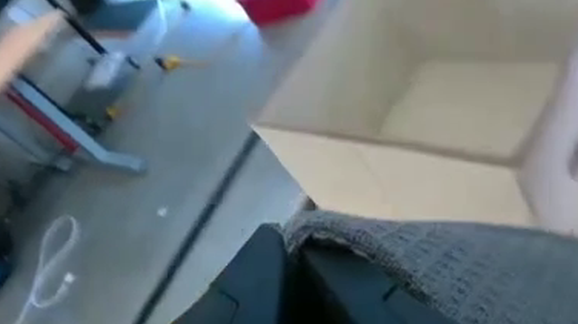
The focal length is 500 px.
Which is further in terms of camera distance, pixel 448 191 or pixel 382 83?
pixel 382 83

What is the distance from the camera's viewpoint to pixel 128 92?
333.1cm

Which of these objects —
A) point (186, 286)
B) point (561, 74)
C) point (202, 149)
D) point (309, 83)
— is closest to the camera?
point (561, 74)

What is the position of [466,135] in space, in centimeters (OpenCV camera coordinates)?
(21.7, -3.2, 64.4)

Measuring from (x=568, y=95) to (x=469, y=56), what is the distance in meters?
0.340

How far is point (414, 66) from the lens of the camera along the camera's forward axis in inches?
29.59

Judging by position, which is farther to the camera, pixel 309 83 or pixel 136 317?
pixel 136 317

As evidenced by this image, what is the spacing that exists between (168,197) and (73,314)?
67.7 centimetres

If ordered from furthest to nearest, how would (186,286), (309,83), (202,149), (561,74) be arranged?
(202,149)
(186,286)
(309,83)
(561,74)

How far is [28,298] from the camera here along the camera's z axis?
7.762ft

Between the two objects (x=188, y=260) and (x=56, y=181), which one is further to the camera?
(x=56, y=181)

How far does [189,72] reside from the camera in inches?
120.08

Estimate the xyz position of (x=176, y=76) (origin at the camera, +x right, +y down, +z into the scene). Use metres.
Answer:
(-0.726, -0.549, 3.122)

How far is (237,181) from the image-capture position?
2160mm

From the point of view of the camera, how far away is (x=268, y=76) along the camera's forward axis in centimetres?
259.4

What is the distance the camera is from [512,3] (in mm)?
598

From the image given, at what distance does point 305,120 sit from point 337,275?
514mm

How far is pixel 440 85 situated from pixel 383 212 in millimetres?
275

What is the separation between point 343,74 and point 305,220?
54.4 cm

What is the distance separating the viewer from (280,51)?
2.694 metres

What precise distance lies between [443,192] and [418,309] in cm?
36.9

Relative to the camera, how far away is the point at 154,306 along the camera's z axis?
6.313 ft

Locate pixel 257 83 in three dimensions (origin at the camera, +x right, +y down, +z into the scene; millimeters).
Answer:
(-170, -406, 2589)
